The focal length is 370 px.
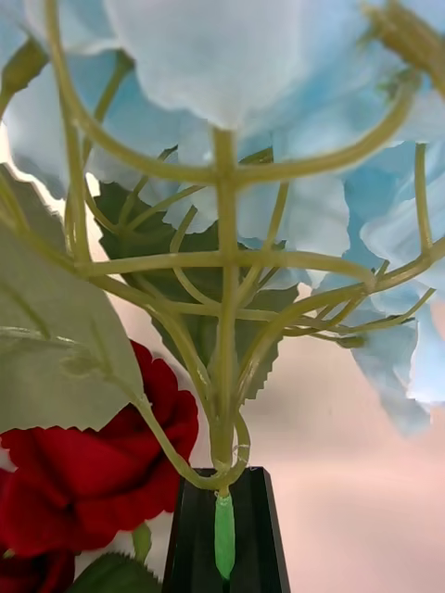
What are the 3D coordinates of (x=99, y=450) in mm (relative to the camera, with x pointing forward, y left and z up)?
(139, 45, -59)

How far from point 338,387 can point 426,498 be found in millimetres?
61

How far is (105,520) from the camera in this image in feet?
0.455

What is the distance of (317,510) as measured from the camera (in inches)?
6.86

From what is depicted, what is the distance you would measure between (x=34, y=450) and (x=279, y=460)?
0.112m

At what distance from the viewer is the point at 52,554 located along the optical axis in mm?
172

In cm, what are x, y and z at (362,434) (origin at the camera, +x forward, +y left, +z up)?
(17.1, -6.8, -6.4)

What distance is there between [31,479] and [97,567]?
0.050 metres

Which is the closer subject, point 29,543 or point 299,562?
point 29,543

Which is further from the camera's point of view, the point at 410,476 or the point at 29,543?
the point at 410,476

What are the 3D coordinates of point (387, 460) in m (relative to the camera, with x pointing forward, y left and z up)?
(0.168, -0.079, -0.076)

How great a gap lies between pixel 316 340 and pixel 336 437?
47mm

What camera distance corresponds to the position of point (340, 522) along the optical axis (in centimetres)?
17.2

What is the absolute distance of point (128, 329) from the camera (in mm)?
202

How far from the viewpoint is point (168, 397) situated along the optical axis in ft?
0.584

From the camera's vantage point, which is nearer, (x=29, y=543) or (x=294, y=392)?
(x=29, y=543)

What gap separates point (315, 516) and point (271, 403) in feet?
0.188

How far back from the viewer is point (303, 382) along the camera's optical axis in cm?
17.9

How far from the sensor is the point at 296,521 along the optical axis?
0.579 feet

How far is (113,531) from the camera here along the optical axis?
137 millimetres

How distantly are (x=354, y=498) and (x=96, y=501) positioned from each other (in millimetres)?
117
